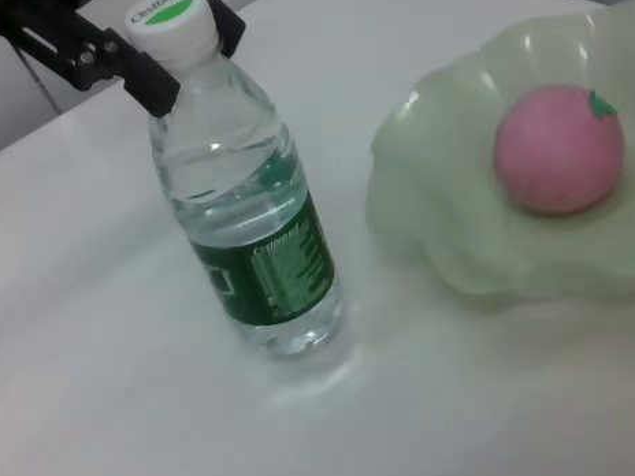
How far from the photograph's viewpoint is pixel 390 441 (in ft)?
1.20

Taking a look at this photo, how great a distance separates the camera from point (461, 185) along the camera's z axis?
0.45 m

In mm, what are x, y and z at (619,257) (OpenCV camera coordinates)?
(143, 9, 393)

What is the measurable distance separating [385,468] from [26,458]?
207mm

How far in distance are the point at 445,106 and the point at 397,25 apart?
0.23m

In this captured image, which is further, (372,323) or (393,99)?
(393,99)

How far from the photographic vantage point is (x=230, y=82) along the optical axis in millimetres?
337

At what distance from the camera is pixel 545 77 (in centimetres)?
47.8

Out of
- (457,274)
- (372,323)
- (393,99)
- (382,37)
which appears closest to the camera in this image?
(457,274)

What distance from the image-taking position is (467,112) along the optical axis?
1.547 feet

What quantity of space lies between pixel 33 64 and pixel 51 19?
509 mm

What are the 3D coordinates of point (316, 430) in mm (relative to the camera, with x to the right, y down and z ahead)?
(0, 90, 386)

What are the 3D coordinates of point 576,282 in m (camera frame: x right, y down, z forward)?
(0.110, 0.019, 0.351)

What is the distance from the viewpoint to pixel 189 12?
32.1 cm

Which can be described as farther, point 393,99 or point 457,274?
point 393,99

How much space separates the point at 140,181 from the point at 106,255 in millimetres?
85

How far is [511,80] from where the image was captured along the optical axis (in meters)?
0.48

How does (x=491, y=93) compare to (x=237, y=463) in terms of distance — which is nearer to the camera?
(x=237, y=463)

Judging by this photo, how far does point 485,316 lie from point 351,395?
7.5 cm

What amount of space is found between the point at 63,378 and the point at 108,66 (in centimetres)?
23.6

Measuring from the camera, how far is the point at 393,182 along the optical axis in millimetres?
424

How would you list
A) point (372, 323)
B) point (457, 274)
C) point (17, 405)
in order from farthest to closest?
point (17, 405), point (372, 323), point (457, 274)

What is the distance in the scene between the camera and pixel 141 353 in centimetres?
47.8
